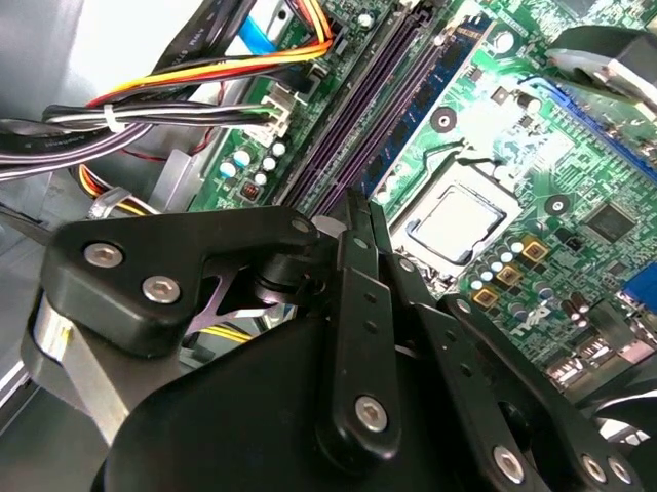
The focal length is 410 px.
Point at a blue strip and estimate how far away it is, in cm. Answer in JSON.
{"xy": [252, 35], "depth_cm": 13.8}
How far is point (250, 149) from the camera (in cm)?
19.2
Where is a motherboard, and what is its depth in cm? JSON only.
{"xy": [503, 149], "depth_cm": 19.2}
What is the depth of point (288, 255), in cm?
10.8
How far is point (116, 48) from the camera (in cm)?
19.4
